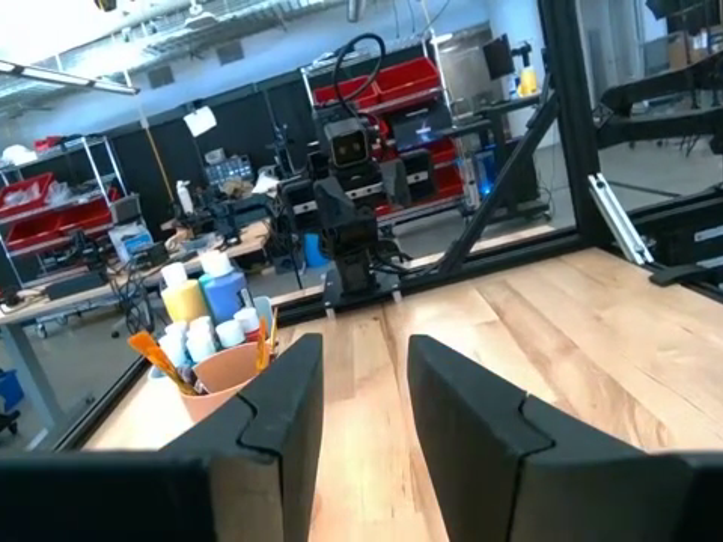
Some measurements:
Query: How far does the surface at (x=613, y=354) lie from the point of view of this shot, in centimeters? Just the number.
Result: 47.4
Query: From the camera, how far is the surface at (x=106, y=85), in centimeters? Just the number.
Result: 440.4
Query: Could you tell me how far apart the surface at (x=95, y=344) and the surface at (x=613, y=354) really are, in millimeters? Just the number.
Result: 4204
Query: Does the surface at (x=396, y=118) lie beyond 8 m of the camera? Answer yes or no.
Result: No.
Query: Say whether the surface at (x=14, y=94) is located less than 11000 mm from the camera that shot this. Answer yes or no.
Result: Yes.
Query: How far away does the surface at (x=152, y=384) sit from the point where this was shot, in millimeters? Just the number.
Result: 689
